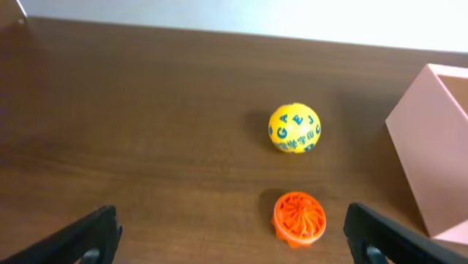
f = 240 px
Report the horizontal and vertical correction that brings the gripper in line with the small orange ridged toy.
66 mm right; 111 mm down.

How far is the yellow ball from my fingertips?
Approx. 200 mm.

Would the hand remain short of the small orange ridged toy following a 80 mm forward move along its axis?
Yep.

